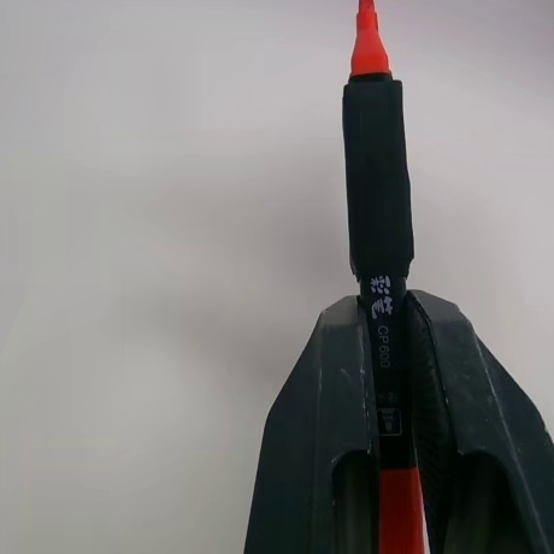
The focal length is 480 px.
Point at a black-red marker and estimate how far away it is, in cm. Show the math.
Pixel: (373, 127)
Opposite edges: (353, 268), (409, 265)
Size in pixels = sqrt((409 - 353)**2 + (268 - 265)**2) = 56 px
Physical size ~ 1.1 cm
Depth = focal length * physical size / size in pixels = 480 * 1.1 / 56 = 9.4 cm
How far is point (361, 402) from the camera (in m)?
0.063
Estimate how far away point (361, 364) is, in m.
0.071
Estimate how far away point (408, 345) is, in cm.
8.8
